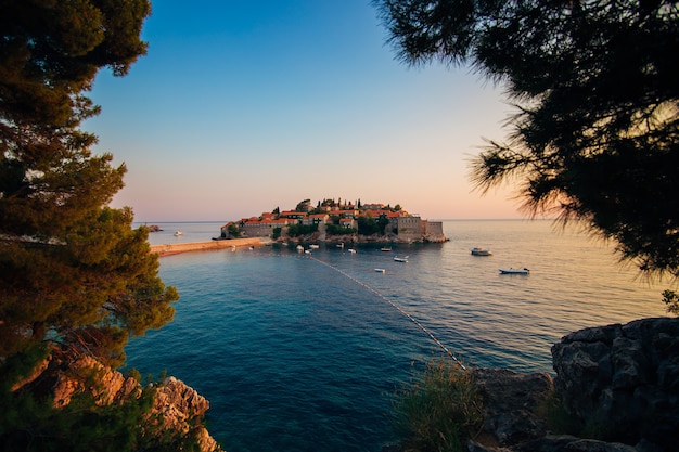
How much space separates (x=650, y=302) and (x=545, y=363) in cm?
2090

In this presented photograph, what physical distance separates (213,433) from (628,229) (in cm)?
1249

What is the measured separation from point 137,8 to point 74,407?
7774 millimetres

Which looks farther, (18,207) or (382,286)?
(382,286)

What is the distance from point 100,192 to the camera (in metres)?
6.65

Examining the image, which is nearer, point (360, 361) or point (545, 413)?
point (545, 413)

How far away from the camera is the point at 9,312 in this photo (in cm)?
524

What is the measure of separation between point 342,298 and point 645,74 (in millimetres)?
27884

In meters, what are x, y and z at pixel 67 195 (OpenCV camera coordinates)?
(-6.00, -0.67, 6.41)

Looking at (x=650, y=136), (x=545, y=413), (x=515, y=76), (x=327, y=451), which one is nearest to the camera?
(x=650, y=136)

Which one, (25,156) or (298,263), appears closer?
(25,156)

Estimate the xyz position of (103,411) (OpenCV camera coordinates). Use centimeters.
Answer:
(-345, 271, 424)

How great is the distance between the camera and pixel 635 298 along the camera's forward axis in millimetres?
28422

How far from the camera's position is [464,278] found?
39344 millimetres

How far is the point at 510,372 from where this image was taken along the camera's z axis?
10.3 meters

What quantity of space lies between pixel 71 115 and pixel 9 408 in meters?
6.09

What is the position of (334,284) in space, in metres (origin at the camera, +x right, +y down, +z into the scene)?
(-0.60, 7.25, 35.94)

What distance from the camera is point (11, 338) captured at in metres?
5.25

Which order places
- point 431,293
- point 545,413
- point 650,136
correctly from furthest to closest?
point 431,293
point 545,413
point 650,136

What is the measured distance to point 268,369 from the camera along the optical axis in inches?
578

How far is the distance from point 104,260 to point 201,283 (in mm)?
31783

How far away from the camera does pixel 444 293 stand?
31.1 m

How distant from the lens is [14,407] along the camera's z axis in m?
3.53
